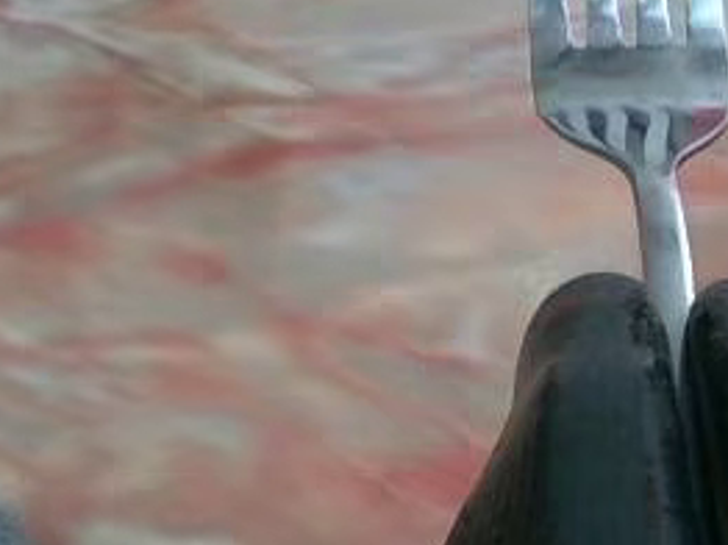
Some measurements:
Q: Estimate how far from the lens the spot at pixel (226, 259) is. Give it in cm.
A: It's about 37.0 cm away.
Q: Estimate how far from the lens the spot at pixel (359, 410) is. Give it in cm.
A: Somewhere near 30.4 cm.
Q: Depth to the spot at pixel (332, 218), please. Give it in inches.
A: It's about 15.5 in away.
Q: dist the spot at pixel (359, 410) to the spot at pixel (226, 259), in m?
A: Best guess: 0.088 m.
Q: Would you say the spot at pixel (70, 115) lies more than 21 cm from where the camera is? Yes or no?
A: Yes
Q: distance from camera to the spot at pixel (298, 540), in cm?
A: It's roughly 26.5 cm from the lens.
